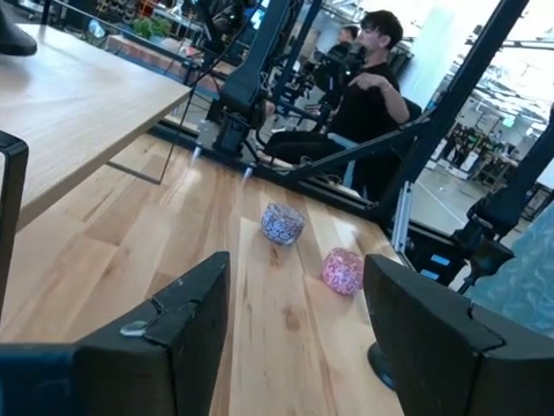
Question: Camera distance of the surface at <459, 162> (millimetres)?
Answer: 4108 millimetres, roughly.

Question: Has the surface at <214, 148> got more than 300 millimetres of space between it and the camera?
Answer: Yes.

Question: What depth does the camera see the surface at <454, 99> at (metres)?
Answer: Somewhere near 0.701 metres.

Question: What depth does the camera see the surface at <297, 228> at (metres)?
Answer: Close to 0.537 metres.

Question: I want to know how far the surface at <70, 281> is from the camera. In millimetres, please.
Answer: Roughly 314 millimetres from the viewpoint.

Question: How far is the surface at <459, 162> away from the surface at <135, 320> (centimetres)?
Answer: Approximately 454.3 centimetres.

